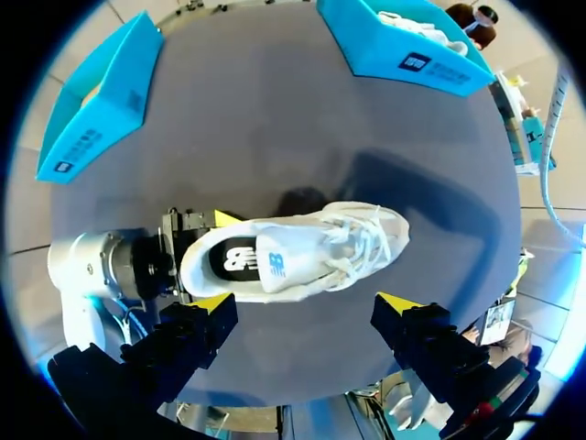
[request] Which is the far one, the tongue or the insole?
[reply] The insole
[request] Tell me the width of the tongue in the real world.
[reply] 7.4 centimetres
